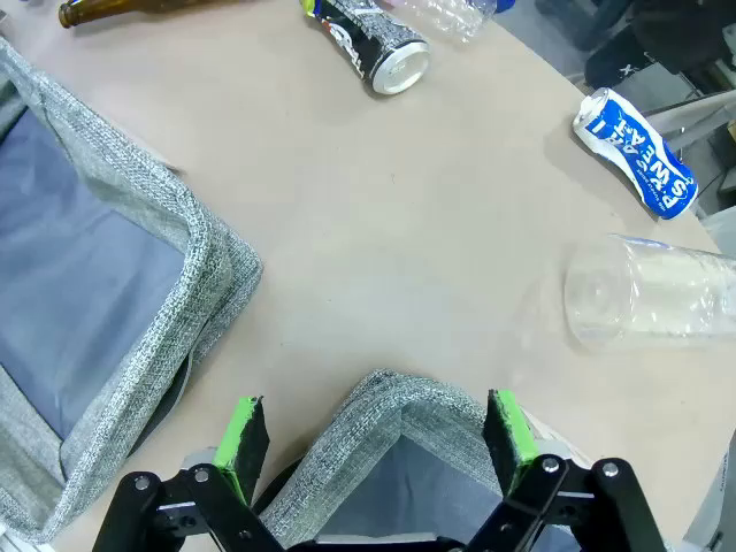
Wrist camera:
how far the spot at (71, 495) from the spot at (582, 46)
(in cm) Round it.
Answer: 205 centimeters
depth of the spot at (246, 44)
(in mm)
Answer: 285 millimeters
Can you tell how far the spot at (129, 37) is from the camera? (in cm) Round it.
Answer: 27 centimeters
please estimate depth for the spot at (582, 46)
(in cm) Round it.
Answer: 145 centimeters
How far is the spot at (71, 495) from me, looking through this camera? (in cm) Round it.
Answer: 14 centimeters
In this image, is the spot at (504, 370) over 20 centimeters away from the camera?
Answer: Yes
